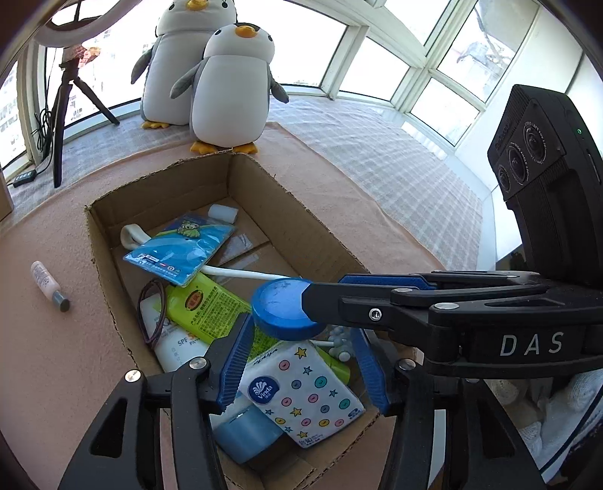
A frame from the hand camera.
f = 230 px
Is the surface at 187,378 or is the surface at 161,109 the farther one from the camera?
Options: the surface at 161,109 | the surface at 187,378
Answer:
the surface at 161,109
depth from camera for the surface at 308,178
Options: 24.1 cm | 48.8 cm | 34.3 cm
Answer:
34.3 cm
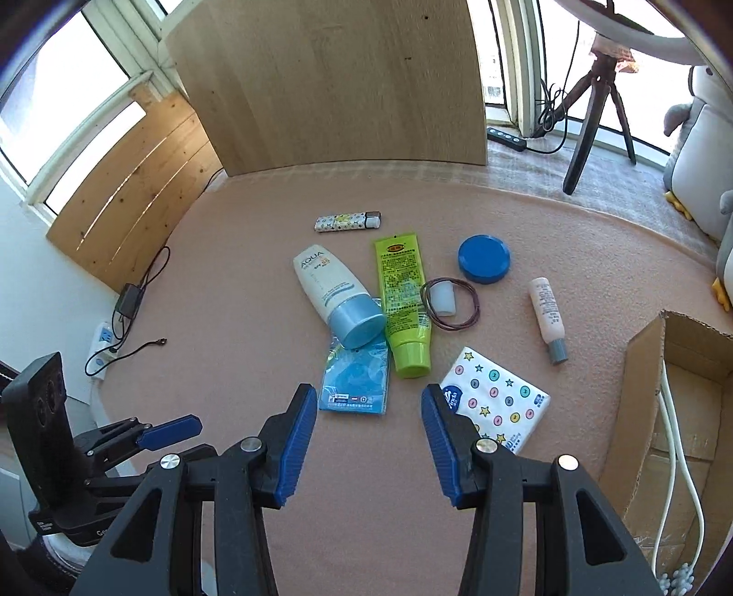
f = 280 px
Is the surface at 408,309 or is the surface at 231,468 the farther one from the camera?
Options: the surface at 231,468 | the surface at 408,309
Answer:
the surface at 408,309
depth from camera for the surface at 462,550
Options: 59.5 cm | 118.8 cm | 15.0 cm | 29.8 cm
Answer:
15.0 cm
